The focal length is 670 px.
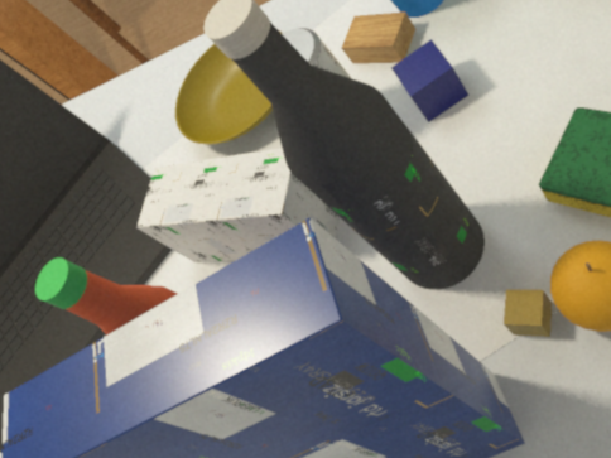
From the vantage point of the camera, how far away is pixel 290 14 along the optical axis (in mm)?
804

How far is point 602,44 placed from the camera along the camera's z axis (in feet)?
1.857

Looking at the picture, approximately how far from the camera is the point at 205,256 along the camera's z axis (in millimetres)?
684

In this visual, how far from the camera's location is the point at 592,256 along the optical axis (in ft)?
1.446

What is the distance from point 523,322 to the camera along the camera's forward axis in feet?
1.562

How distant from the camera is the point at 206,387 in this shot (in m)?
0.284

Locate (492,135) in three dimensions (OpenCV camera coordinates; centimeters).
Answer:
(16.3, -8.1, 58.4)

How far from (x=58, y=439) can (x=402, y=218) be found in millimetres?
250

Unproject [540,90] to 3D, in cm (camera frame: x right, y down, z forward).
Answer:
(20.3, -12.0, 57.9)

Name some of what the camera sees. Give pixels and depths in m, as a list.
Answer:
- box (258,398): 0.302 m
- laptop (1,218): 0.839 m
- cube (429,81): 0.589 m
- block (528,313): 0.477 m

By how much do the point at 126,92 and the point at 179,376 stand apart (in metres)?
0.703

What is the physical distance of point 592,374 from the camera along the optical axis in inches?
18.29

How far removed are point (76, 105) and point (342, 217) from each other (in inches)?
25.88

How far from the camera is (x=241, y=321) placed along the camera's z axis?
0.289m

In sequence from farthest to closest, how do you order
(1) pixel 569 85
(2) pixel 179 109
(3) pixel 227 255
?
1. (2) pixel 179 109
2. (3) pixel 227 255
3. (1) pixel 569 85

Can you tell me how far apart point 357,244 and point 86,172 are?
0.430 meters

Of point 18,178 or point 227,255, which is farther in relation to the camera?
point 18,178
